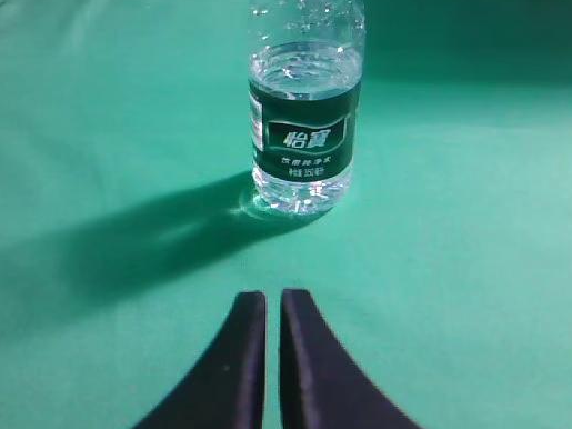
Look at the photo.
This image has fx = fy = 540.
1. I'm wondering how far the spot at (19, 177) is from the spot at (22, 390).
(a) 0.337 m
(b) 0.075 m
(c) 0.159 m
(c)
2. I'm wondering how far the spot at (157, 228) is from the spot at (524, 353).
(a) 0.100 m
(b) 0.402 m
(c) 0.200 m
(c)
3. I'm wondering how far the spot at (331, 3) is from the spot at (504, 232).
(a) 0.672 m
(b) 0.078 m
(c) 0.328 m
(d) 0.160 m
(d)
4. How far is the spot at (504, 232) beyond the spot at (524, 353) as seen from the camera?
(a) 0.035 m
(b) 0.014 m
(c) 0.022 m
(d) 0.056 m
(d)
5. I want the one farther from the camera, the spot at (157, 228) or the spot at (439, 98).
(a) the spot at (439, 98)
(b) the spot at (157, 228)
(a)
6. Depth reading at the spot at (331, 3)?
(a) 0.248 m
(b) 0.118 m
(a)
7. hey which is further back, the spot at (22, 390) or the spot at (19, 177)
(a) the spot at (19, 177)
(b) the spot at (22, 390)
(a)
